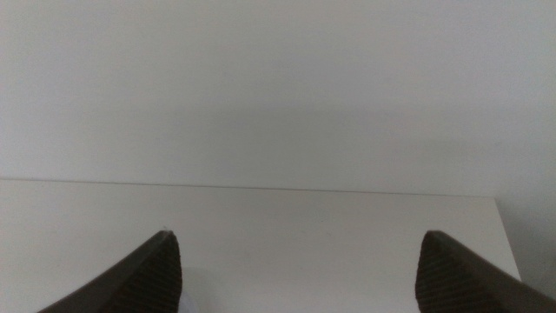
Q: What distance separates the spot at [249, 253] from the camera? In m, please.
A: ~0.614 m
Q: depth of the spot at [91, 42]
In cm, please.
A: ~57.8 cm
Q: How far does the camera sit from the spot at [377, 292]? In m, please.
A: ~0.538 m
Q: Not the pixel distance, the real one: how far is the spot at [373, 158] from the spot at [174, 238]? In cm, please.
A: ~55.3 cm
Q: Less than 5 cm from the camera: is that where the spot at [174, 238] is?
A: No
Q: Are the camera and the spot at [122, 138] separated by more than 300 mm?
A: Yes
